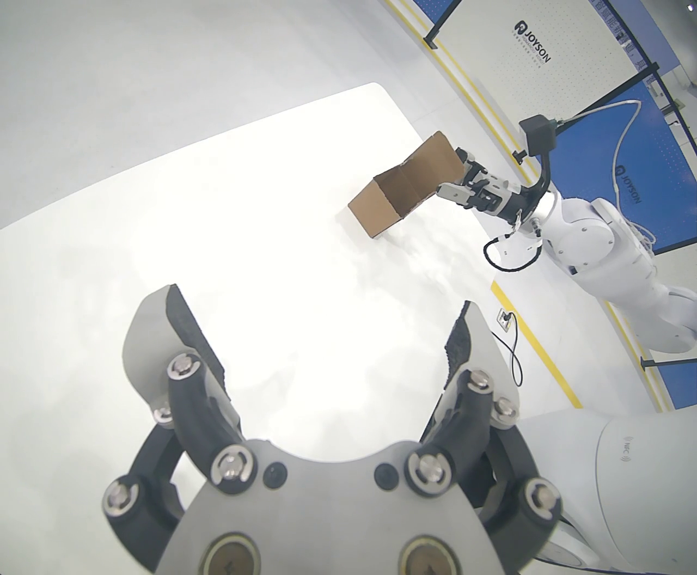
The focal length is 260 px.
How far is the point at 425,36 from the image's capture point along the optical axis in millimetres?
2356

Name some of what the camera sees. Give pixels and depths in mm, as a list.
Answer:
- carton (400, 191): 485 mm
- table (218, 229): 360 mm

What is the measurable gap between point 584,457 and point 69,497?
0.647 meters

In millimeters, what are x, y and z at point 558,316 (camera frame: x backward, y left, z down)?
(-2096, -1890, 197)

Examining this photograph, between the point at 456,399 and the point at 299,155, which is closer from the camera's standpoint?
the point at 456,399

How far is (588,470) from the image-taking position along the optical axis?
0.341m

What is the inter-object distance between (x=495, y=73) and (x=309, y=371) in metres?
3.210

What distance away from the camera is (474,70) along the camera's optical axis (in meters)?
2.334

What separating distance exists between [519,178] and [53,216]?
3.301 metres

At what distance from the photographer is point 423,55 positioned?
2.265 meters

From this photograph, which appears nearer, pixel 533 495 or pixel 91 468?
pixel 533 495

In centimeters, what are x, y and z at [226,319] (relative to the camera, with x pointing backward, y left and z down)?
(-33.6, 13.8, 3.6)

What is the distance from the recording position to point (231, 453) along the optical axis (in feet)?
0.202

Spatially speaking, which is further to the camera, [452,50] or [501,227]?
[452,50]

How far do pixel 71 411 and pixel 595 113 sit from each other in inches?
134.84

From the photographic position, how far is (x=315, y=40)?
5.198 feet

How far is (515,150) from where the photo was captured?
2.526 meters

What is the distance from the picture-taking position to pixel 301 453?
33.8 centimetres
